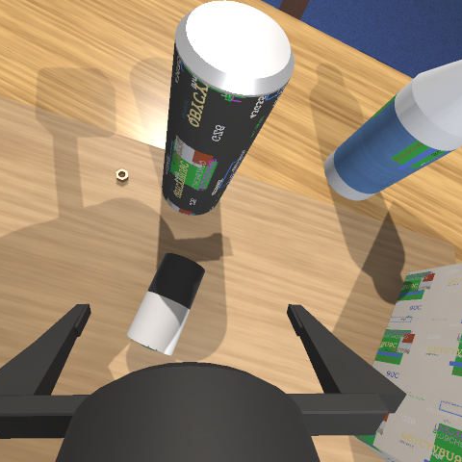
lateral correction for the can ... right
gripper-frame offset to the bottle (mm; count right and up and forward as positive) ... [+159, +77, +92]
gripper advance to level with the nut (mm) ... 121
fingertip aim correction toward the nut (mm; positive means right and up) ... [-58, +32]
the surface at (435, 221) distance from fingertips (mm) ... 297
